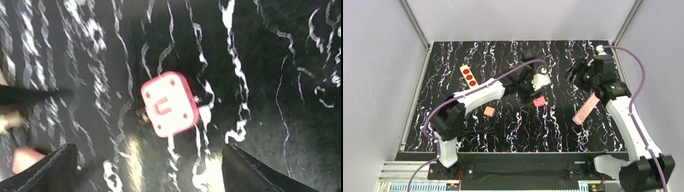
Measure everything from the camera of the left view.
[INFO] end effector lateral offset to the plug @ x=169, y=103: right by 22 mm
